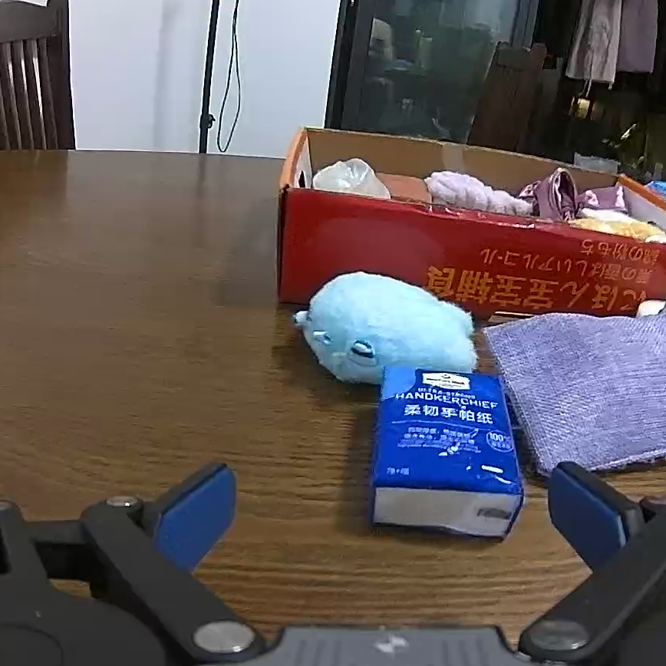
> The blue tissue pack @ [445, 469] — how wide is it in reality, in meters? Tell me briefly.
To grasp the blue tissue pack @ [445, 469], the gripper must open about 0.053 meters.
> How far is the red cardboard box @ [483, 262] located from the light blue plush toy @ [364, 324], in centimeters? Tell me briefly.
The red cardboard box @ [483, 262] and the light blue plush toy @ [364, 324] are 10.6 centimeters apart.
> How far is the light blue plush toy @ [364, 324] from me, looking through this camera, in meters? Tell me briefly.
The range from the camera to the light blue plush toy @ [364, 324] is 0.264 meters.
